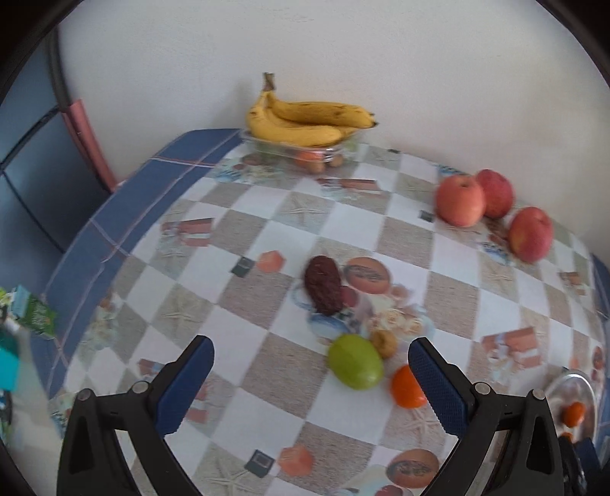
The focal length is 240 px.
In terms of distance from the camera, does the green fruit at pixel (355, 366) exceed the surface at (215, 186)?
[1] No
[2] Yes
[1] No
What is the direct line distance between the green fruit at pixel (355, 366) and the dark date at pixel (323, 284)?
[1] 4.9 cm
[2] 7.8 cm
[2] 7.8 cm
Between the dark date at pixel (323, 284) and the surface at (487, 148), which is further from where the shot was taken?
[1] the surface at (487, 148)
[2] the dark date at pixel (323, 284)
[1] the surface at (487, 148)
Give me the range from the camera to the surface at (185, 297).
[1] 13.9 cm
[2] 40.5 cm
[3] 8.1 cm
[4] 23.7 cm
[4] 23.7 cm
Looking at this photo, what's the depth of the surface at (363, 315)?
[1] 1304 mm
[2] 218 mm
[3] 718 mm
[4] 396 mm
[2] 218 mm
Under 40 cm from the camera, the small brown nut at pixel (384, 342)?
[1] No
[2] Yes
[2] Yes
